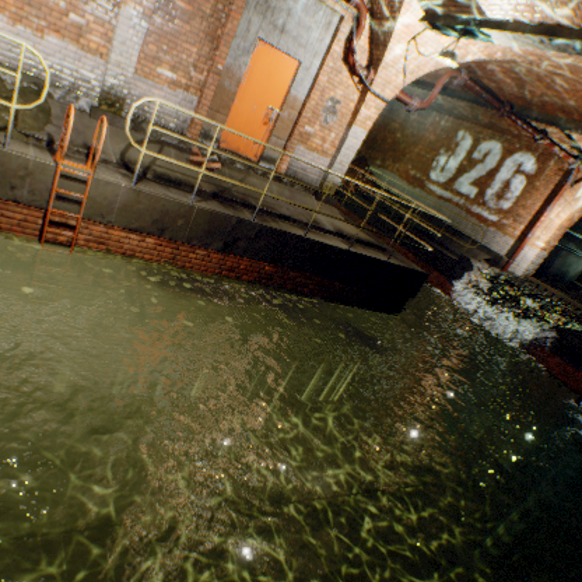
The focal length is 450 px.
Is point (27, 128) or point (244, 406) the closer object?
point (27, 128)

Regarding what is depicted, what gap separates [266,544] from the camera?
28.0 ft

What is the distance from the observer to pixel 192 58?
8.50 meters

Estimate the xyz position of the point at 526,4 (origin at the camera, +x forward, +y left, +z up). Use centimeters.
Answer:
(705, -332, 405)

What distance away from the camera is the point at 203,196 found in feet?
27.3

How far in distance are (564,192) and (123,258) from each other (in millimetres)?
14898

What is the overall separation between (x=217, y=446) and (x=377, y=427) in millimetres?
6194

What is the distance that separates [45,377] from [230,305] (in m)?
3.74

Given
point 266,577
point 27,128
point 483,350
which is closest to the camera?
point 27,128

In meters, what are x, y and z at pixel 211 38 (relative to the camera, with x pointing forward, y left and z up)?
(8.50, 1.50, 4.61)

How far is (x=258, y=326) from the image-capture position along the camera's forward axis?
973cm

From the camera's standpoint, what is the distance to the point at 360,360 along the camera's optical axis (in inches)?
479

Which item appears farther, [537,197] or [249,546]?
[537,197]

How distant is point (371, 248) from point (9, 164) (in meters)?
7.85

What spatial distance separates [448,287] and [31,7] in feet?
46.2

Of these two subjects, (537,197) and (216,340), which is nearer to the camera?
(216,340)

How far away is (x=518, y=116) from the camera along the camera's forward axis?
13177 mm

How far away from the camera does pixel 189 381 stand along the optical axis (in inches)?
378

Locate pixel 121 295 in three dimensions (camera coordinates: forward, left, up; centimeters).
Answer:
(774, 305, -11)

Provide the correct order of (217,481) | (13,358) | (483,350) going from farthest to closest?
1. (483,350)
2. (217,481)
3. (13,358)

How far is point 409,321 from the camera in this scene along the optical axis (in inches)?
684

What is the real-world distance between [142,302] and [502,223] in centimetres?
1460

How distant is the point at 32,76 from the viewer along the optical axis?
734 cm
